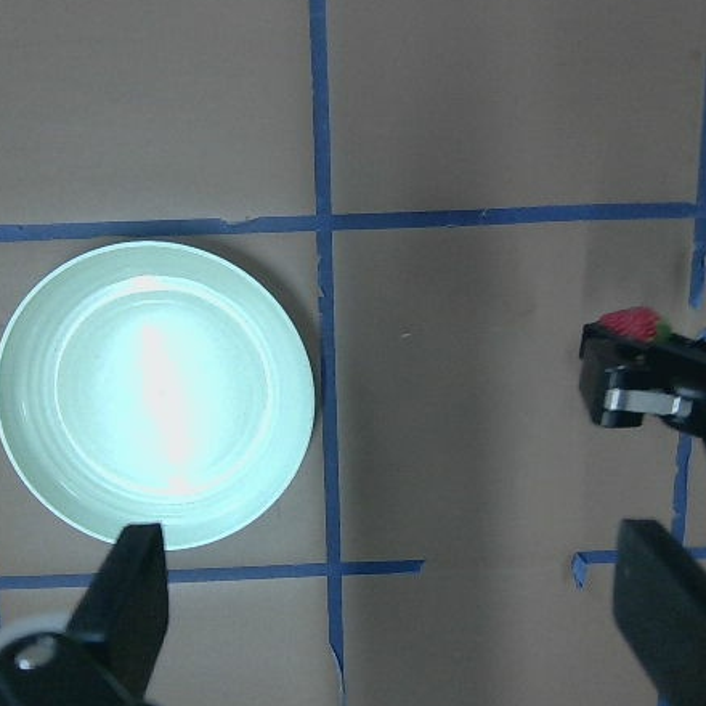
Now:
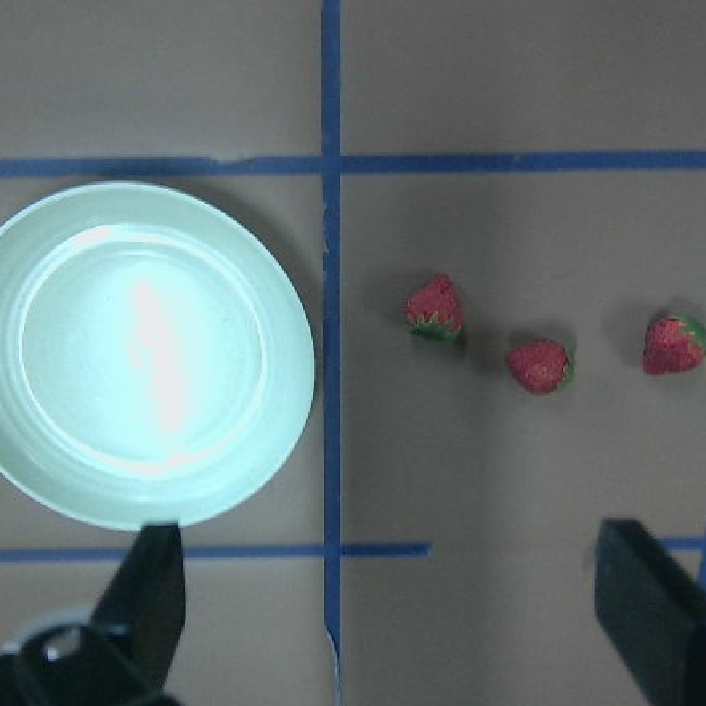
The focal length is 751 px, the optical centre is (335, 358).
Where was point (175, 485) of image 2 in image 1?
[192, 509]
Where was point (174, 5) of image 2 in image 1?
[189, 93]
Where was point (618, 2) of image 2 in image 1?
[562, 81]
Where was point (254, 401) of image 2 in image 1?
[261, 430]
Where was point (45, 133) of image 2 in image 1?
[79, 202]
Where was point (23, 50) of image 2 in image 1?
[61, 133]
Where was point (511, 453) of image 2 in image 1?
[491, 472]
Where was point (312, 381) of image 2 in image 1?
[312, 410]
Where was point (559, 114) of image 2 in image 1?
[517, 175]
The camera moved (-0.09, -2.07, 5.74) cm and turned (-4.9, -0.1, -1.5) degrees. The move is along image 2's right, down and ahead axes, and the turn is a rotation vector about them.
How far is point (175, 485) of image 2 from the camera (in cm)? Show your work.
Match in image 1: (192, 509)
Lens distortion: small
With the camera's turn undone = (192, 509) rotated by (4.9, 0.1, 1.5) degrees = (192, 439)
Disparity in y = 439 − 485 = -46 px
Pixels from centre = 439 − 358 = 81 px
Depth = (focal length × move down − pixels from centre × move ahead) ÷ disparity = (751 × (-2.07) − 81 × 5.74) ÷ (-46) = (-1554.57 − 464.94) ÷ (-46) = -2019.51 ÷ (-46) = 43.9 cm
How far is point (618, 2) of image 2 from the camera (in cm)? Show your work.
Match in image 1: (562, 81)
Lens distortion: small
With the camera's turn undone = (562, 81) rotated by (4.9, 0.1, 1.5) degrees = (580, 12)
Disparity in x = 580 − 618 = -38 px
Pixels from centre = 580 − 335 = 245 px
Depth = (focal length × move right − pixels from centre × move ahead) ÷ disparity = (751 × (-0.09) − 245 × 5.74) ÷ (-38) = (-67.59 − 1406.3) ÷ (-38) = -1473.89 ÷ (-38) = 38.8 cm
